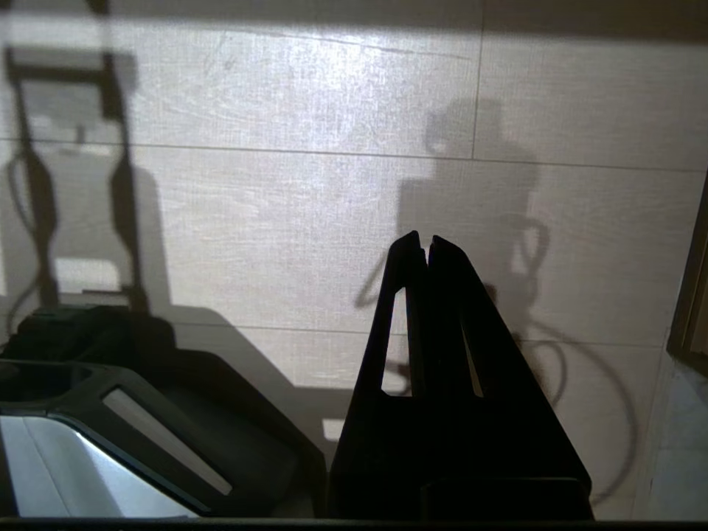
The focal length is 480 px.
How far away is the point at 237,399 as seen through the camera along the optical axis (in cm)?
57.1

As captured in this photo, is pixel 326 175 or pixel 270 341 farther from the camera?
pixel 270 341

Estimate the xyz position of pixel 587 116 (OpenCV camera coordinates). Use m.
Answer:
(0.238, -0.152, 0.469)

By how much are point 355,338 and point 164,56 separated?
35.2 cm

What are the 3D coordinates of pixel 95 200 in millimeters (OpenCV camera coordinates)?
(-275, -70, 531)

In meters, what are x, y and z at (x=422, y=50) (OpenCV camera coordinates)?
(0.069, -0.214, 0.469)

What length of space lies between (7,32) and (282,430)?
504 mm

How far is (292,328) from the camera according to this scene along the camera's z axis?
1.792ft

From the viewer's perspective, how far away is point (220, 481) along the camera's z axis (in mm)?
368

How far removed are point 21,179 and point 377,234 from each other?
0.382 m

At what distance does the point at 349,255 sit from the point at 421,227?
0.084 metres

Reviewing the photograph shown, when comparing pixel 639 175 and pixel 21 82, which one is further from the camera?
pixel 21 82

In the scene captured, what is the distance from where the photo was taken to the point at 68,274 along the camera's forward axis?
552mm

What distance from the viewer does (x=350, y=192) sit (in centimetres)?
50.7

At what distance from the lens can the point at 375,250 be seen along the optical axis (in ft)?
1.702

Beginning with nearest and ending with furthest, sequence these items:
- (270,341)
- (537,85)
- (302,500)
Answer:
(537,85)
(302,500)
(270,341)

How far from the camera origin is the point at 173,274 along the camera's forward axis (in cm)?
54.3

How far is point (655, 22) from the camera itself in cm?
44.5

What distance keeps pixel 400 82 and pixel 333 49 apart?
7.3 cm

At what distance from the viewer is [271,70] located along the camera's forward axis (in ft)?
1.595

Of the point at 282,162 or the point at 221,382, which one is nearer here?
the point at 282,162

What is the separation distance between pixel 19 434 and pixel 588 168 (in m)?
0.526

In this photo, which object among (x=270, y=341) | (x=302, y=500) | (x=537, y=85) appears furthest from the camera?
(x=270, y=341)
